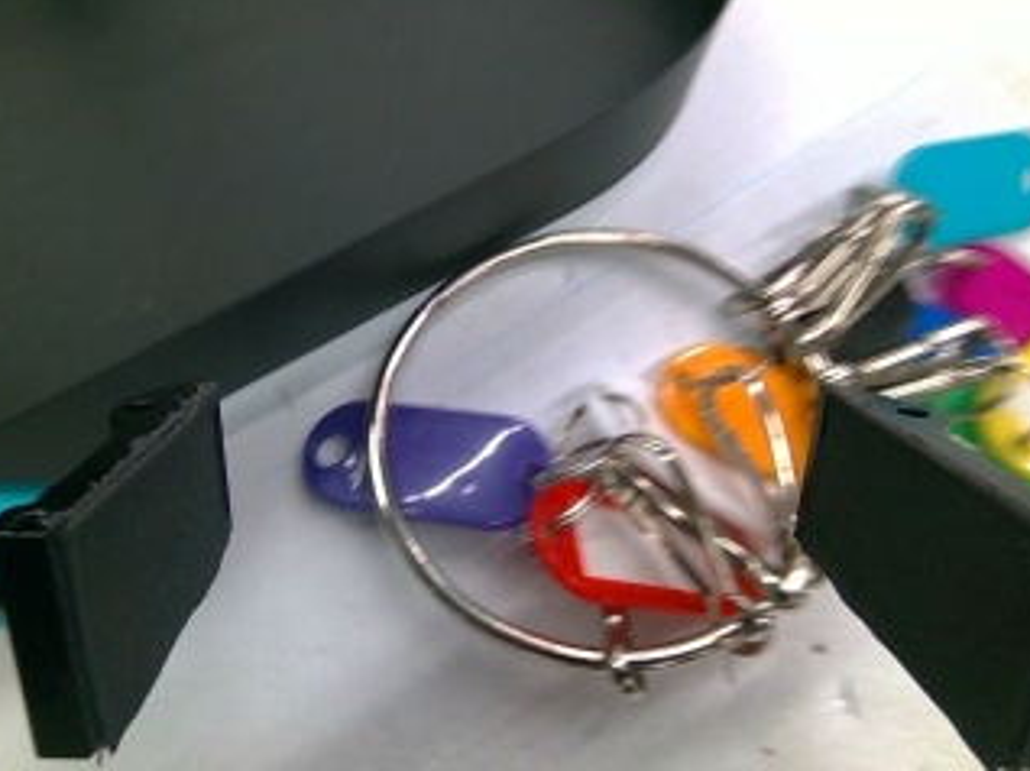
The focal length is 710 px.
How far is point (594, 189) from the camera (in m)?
0.156
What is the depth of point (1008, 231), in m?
0.153
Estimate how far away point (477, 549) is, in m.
0.132
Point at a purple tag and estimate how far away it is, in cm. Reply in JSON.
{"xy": [432, 464], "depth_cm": 12.8}
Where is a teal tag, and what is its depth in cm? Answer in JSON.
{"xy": [979, 176], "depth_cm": 14.9}
